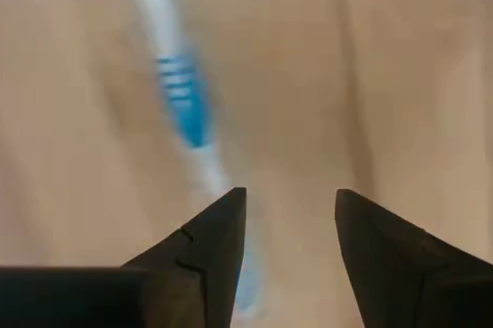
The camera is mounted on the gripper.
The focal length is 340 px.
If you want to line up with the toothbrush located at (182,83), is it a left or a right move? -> left
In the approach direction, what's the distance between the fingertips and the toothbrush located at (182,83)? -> 2.9 centimetres
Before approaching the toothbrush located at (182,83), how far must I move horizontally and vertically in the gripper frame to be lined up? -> left 4.2 centimetres and up 3.2 centimetres
